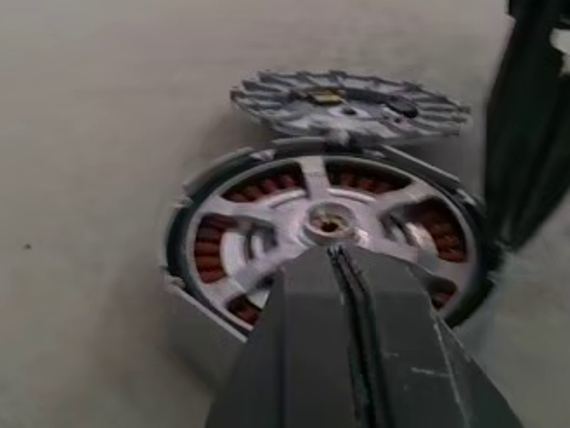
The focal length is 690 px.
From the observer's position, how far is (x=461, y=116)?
0.27m

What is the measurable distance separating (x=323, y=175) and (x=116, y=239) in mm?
68

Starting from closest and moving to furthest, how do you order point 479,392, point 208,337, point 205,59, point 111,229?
point 479,392, point 208,337, point 111,229, point 205,59

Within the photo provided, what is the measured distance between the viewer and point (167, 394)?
0.565ft

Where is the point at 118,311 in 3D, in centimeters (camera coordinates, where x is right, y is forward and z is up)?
(-4.8, 19.3, -2.8)

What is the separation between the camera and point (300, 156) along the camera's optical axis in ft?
0.71

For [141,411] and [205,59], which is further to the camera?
[205,59]

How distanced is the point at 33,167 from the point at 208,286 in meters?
0.11

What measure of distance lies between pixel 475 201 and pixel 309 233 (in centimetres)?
5.2

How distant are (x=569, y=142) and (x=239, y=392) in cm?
14.4

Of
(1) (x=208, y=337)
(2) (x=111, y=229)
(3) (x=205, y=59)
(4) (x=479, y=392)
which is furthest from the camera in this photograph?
(3) (x=205, y=59)

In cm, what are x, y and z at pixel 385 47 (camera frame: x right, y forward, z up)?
(4.9, 33.6, 8.1)

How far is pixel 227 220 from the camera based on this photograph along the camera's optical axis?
19.2 cm

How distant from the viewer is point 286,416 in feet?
0.20

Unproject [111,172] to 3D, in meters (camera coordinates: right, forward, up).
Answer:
(-0.062, 0.242, 0.015)

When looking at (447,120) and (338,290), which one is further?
(447,120)

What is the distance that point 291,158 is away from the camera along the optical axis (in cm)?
21.4

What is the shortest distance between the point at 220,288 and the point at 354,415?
0.11m

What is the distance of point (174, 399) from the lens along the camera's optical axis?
0.17 m

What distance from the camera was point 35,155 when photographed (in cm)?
24.6

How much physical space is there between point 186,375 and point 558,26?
5.44 inches

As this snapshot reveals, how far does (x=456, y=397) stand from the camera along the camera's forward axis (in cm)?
6.5

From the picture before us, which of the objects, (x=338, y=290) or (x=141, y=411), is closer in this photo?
(x=338, y=290)
